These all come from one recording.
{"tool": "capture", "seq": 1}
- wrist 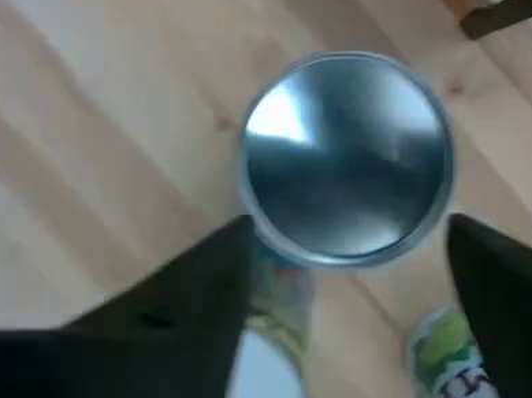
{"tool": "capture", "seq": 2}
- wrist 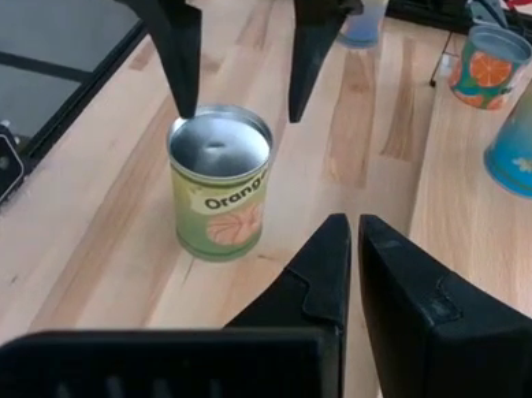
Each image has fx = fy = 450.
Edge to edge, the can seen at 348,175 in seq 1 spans 71 millimetres.
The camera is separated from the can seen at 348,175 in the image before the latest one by 145 millimetres.
